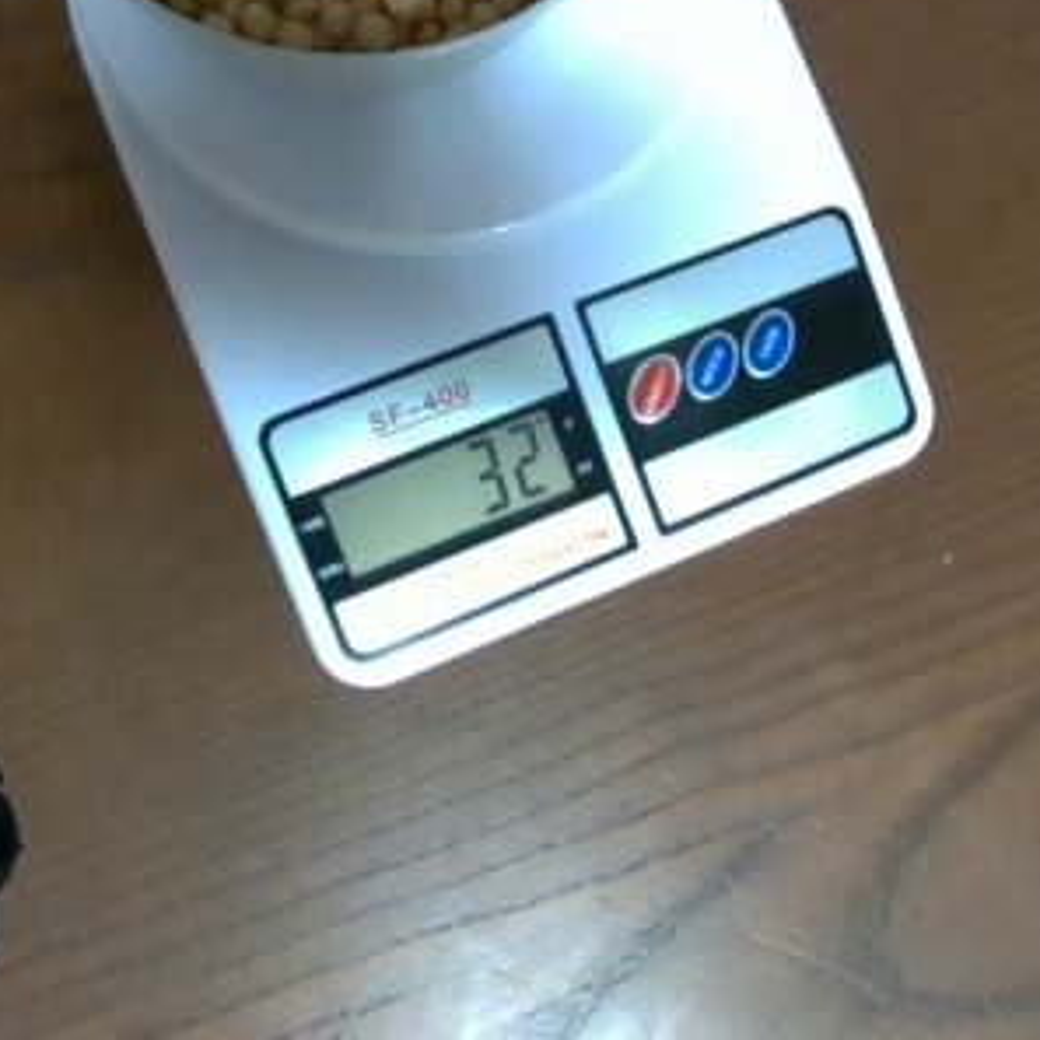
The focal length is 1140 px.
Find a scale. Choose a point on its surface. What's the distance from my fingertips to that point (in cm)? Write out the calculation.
Where the fingertips would meet: pixel (535, 814), depth ≈ 9.5 cm
Scale: pixel (516, 246), depth ≈ 24.8 cm
Ahead = object depth − fingertip depth = 24.8 − 9.5 = 15.3 cm
Right of the fingertips ≈ -0.6 cm
Down from the fingertips ≈ -6.9 cm
Total distance = √(ahead² + right² + down²) = √(15.3² + (-0.6)² + (-6.9)²) = 16.8 cm
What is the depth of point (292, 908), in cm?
24.9
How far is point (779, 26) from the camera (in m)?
0.264
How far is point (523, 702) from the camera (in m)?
0.261
